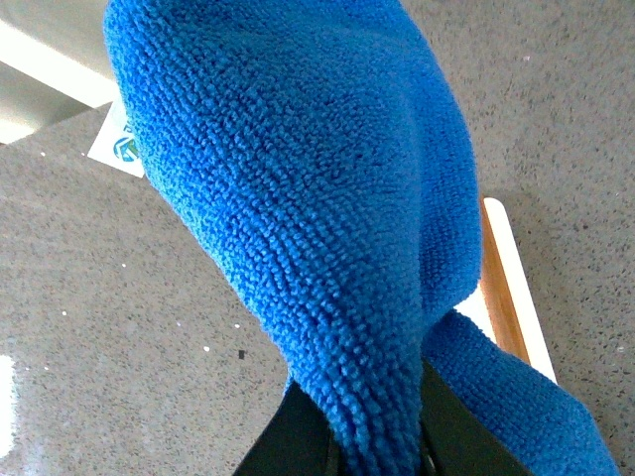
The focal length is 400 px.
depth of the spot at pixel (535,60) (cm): 29.3
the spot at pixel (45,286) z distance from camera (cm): 41.2
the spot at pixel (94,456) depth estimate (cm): 35.9
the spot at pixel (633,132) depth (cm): 26.4
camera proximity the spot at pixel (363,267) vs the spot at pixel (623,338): spot at pixel (363,267)
